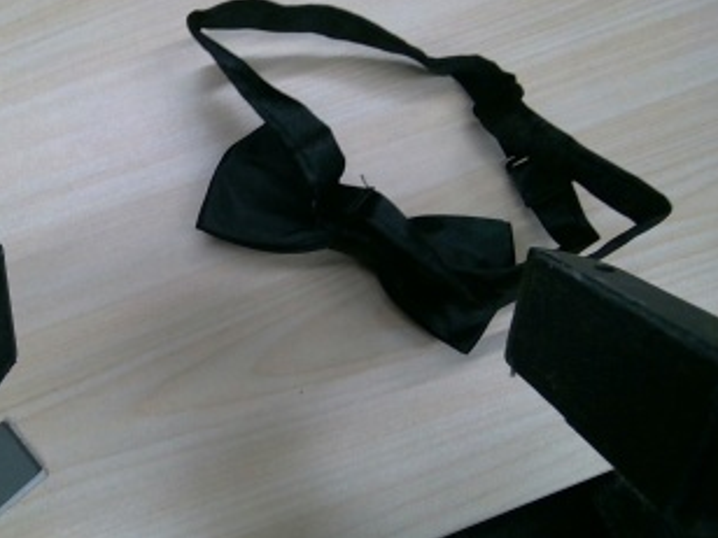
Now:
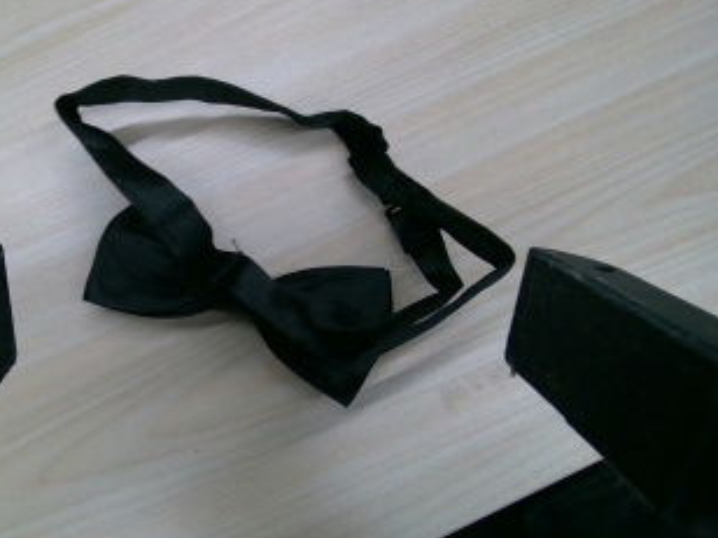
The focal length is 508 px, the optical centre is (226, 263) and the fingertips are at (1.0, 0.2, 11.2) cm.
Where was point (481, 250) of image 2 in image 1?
[622, 204]
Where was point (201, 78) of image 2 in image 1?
[334, 8]
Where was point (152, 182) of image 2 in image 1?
[288, 107]
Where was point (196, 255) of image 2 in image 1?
[328, 185]
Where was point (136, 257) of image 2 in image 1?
[253, 188]
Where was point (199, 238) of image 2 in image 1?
[334, 167]
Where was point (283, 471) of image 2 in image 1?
[387, 418]
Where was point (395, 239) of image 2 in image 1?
[515, 193]
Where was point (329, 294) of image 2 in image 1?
[450, 241]
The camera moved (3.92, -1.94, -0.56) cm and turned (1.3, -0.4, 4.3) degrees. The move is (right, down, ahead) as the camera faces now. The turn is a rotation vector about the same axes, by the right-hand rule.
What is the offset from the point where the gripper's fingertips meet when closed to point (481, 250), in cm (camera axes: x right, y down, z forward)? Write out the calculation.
Match in image 1: (622, 204)
Lens distortion: small
Corrected for the turn = (622, 204) rotated by (-1.3, 0.4, -4.3) degrees = (621, 186)
Disparity in x = 621 − 481 = 140 px
Pixels from centre = 621 − 226 = 395 px
Depth = (focal length × move right − pixels from centre × move ahead) ÷ disparity = (508 × 3.92 − 395 × (-0.56)) ÷ 140 = (1991.36 − (-221.2)) ÷ 140 = 2212.56 ÷ 140 = 15.8 cm
Right of the camera = (x − centre x) × depth ÷ focal length = (481 − 226) × 15.8 ÷ 508 = 7.9 cm
Down from the camera = (y − centre y) × depth ÷ focal length = (250 − 263) × 15.8 ÷ 508 = -0.4 cm
From the fingertips = (right, down, depth) − fingertips = (7.9, -0.4, 15.8) − (1.0, 0.2, 11.2) = (6.9, -0.6, 4.6) cm
Between the fingers? no
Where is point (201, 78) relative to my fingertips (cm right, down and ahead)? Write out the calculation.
Match in image 1: (334, 8)
Lens distortion: small
Corrected for the turn = (334, 8) rotated by (-1.3, 0.4, -4.3) degrees = (318, 15)
Disparity in x = 318 − 201 = 117 px
Pixels from centre = 318 − 226 = 92 px
Depth = (focal length × move right − pixels from centre × move ahead) ÷ disparity = (508 × 3.92 − 92 × (-0.56)) ÷ 117 = (1991.36 − (-51.52)) ÷ 117 = 2042.88 ÷ 117 = 17.5 cm
Right of the camera = (x − centre x) × depth ÷ focal length = (201 − 226) × 17.5 ÷ 508 = -0.9 cm
Down from the camera = (y − centre y) × depth ÷ focal length = (78 − 263) × 17.5 ÷ 508 = -6.4 cm
From the fingertips = (right, down, depth) − fingertips = (-0.9, -6.4, 17.5) − (1.0, 0.2, 11.2) = (-1.9, -6.6, 6.3) cm
Between the fingers? no
